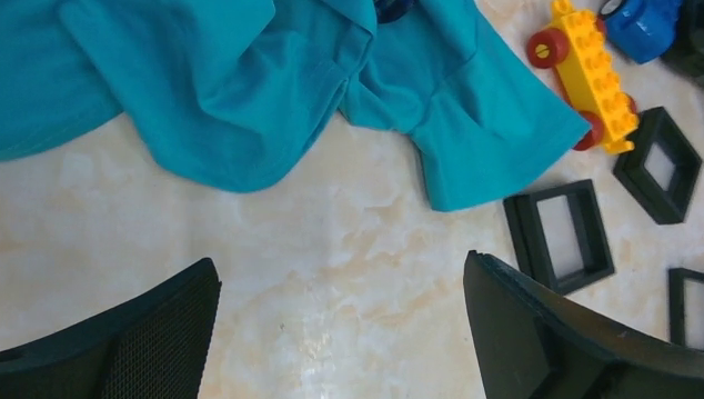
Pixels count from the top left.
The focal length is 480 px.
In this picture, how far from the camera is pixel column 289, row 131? Approx. 233mm.
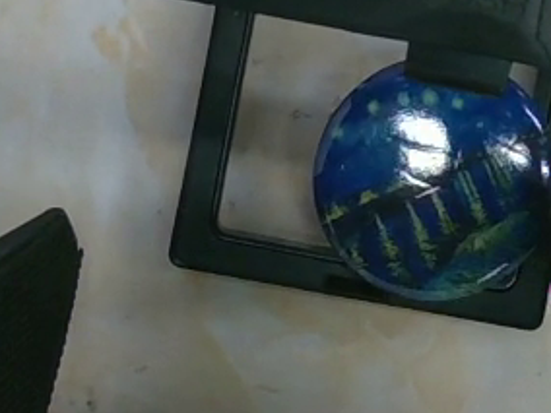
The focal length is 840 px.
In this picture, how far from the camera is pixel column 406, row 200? Approx. 132mm.
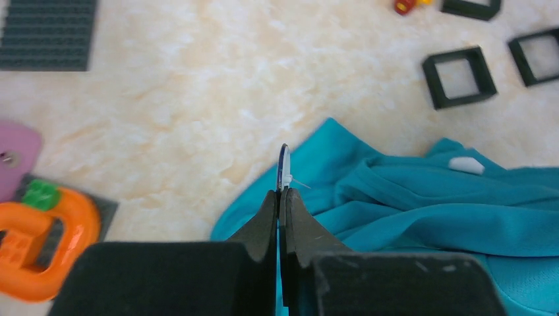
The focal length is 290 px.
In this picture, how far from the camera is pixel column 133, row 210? Approx. 355mm.
